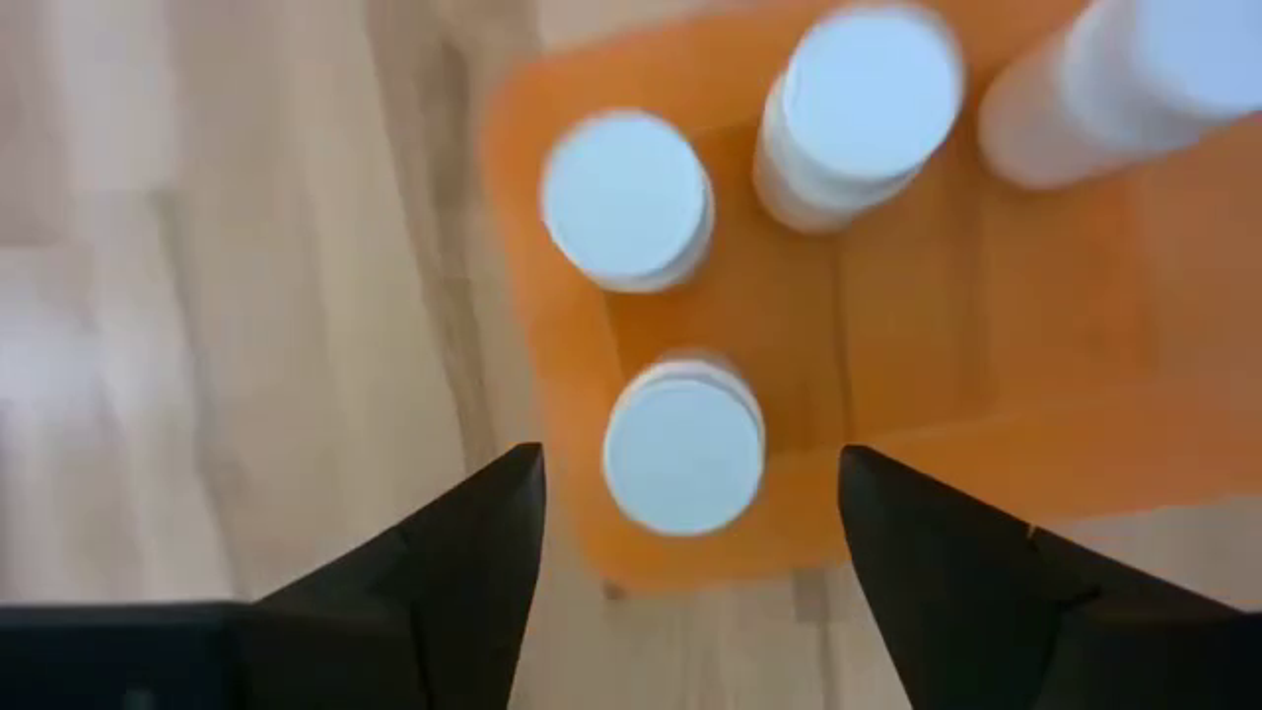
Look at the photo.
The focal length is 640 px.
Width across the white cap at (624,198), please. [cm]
3.6 cm or so.
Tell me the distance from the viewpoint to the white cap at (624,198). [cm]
Approximately 13.9 cm.
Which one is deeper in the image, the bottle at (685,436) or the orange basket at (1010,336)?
That would be the orange basket.
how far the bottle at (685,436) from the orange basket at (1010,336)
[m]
0.125 m or so.
